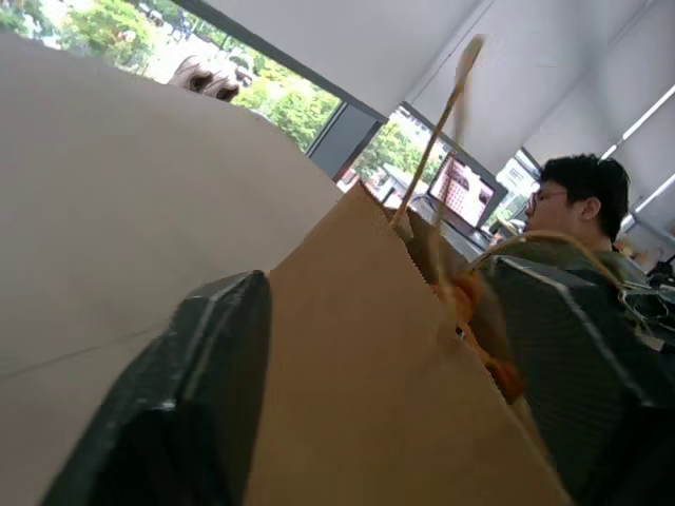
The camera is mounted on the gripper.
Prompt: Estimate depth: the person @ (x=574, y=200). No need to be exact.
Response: roughly 98 cm

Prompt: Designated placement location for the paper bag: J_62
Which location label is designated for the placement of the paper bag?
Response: J_62

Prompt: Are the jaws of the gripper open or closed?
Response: The jaws are open.

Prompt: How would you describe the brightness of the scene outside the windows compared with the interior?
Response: The view outside the windows is considerably brighter than the interior.

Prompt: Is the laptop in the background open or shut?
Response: It is open.

